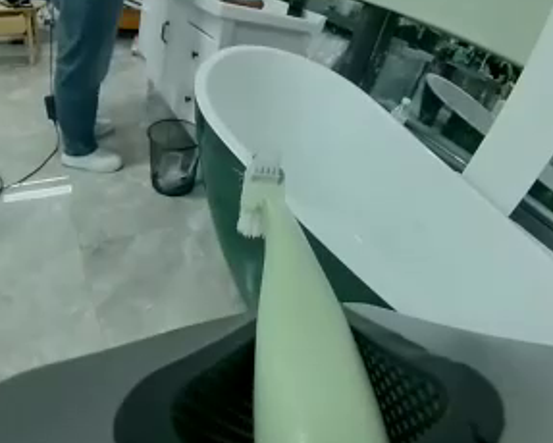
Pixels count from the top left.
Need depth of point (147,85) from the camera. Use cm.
That's 188.2 cm.
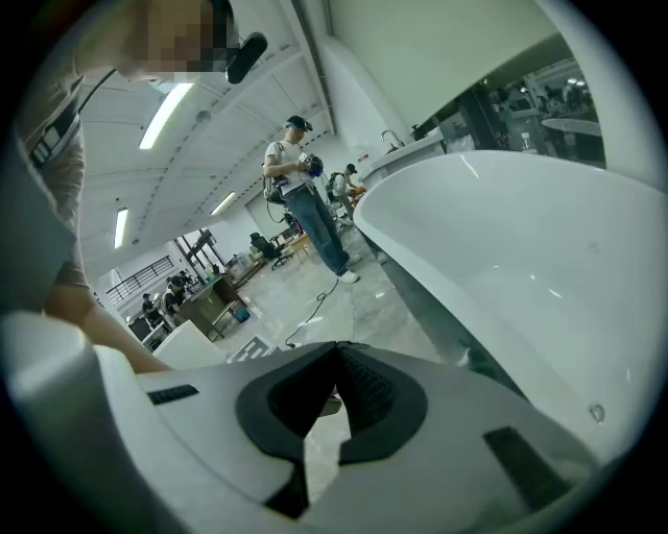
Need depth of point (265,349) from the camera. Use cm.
That's 17.6 cm.
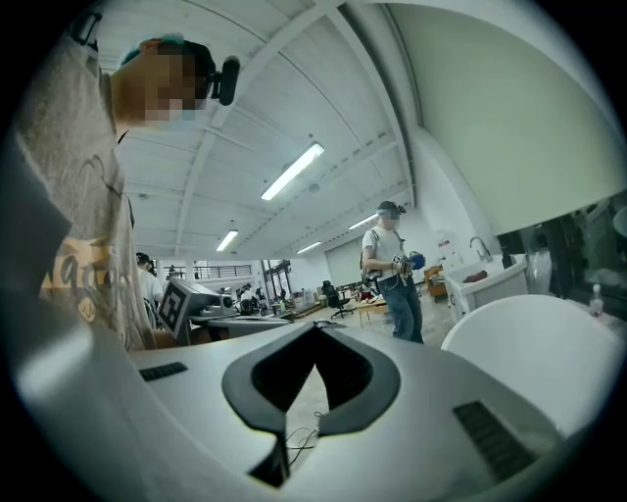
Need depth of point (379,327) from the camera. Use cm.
That's 240.9 cm.
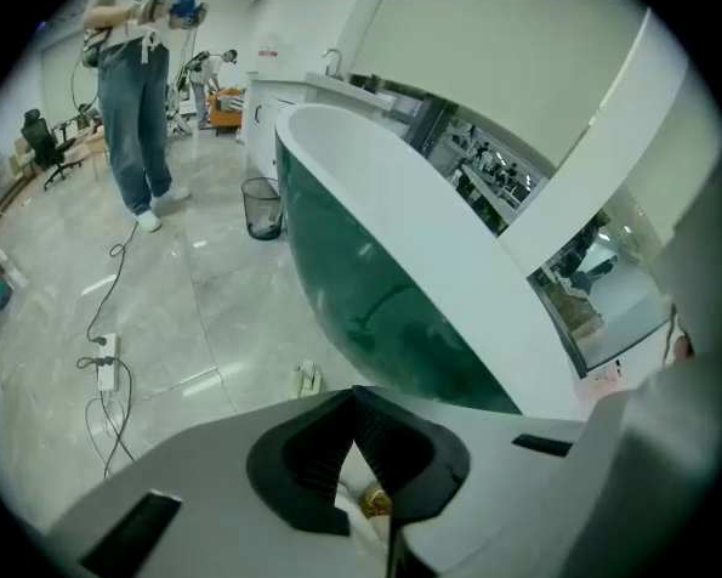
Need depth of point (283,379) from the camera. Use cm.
That's 58.6 cm.
